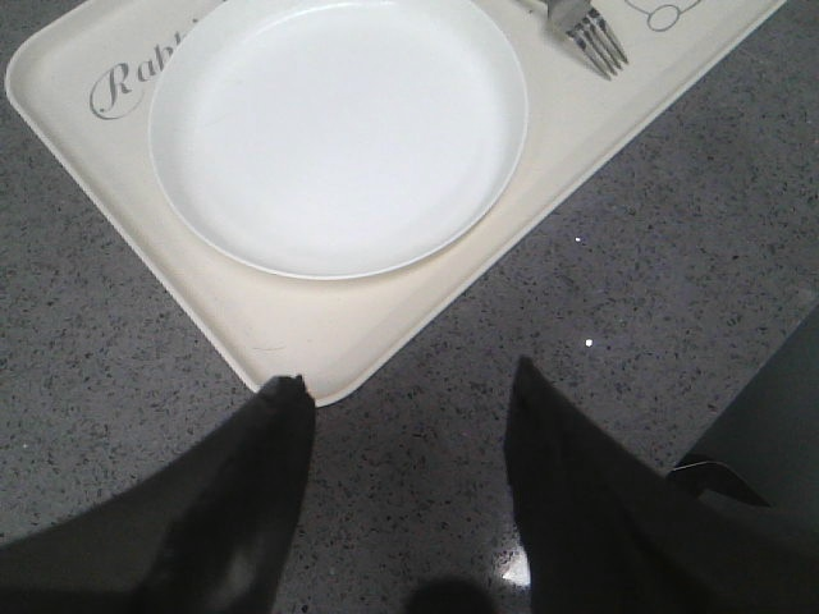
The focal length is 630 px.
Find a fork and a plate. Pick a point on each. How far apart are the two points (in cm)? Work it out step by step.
Fork: pixel (602, 47), depth ≈ 33.3 cm
Plate: pixel (334, 137), depth ≈ 32.2 cm
Difference in the image plane ≈ 14.8 cm
Depth difference = 33.3 - 32.2 = 1.1 cm
Distance = √(difference in the image plane² + depth difference²) = √(14.8² + 1.1²) = 14.8 cm
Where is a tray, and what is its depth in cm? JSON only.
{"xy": [81, 79], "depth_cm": 34.6}
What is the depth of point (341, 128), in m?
0.324
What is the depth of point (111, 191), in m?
0.315
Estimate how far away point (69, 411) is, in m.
0.276
